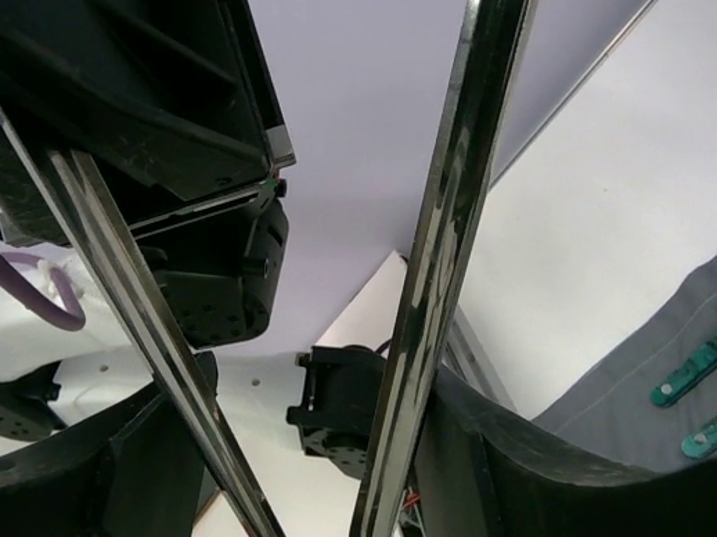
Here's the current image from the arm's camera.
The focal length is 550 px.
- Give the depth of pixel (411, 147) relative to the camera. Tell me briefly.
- Roughly 0.625 m from the viewpoint.
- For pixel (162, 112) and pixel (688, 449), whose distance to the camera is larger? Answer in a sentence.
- Pixel (688, 449) is deeper.
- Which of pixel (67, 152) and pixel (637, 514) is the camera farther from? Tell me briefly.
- Pixel (67, 152), by depth.
